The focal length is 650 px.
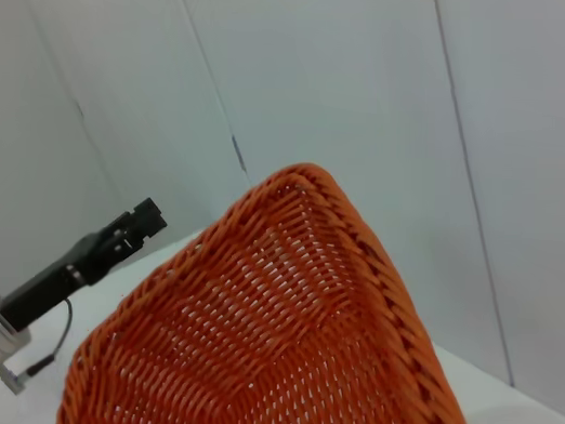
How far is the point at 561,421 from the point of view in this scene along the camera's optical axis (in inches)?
18.24

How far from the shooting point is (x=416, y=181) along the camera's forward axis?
0.491 metres

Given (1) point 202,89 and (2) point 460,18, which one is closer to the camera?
(2) point 460,18

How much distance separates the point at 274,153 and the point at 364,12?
10.15 inches

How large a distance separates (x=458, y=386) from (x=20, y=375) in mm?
464

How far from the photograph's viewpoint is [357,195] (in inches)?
22.78

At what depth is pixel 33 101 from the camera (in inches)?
42.42

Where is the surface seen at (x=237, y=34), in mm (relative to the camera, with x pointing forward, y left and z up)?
(638, 43, 173)

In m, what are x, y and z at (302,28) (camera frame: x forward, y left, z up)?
(0.531, -0.016, 0.149)

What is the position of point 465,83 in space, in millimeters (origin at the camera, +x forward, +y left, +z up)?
(395, -111, 78)

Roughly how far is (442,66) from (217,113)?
405 millimetres

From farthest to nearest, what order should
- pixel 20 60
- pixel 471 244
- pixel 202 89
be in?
pixel 20 60 > pixel 202 89 > pixel 471 244

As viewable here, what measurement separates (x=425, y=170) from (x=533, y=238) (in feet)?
0.315

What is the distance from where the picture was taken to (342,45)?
1.618ft

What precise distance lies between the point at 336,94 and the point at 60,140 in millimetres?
720

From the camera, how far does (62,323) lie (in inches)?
33.27

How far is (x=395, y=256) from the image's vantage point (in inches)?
22.56

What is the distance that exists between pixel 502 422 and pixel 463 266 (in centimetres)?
11.6

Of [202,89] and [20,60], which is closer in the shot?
[202,89]

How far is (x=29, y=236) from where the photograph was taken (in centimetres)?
110.1

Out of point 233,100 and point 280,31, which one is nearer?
point 280,31

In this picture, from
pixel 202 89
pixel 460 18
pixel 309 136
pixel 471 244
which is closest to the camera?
pixel 460 18

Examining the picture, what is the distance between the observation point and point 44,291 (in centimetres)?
54.4
